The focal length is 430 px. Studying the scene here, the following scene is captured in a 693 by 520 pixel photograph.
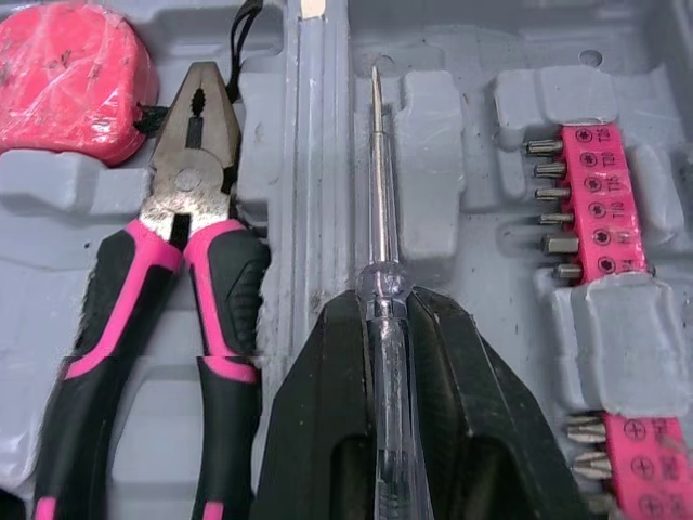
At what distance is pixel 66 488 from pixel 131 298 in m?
0.044

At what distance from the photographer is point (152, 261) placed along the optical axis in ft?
0.362

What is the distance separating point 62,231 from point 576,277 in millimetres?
140

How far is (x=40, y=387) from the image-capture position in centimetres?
10.4

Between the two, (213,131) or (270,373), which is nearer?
(270,373)

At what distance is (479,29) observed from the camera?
0.139 meters

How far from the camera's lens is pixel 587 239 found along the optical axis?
0.105 metres

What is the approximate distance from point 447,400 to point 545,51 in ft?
0.410

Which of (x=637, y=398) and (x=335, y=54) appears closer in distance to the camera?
(x=637, y=398)

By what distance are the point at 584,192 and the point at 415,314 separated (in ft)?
0.187

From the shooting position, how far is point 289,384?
0.224ft

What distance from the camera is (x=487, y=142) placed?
0.407 ft

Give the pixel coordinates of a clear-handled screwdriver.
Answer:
[375, 195]

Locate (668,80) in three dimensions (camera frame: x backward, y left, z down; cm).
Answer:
(-13.1, -9.9, -5.6)

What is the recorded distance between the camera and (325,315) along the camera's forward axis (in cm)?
8.6

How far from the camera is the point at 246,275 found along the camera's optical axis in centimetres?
10.8

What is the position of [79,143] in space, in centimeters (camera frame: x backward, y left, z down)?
(-12.4, 7.9, -3.5)
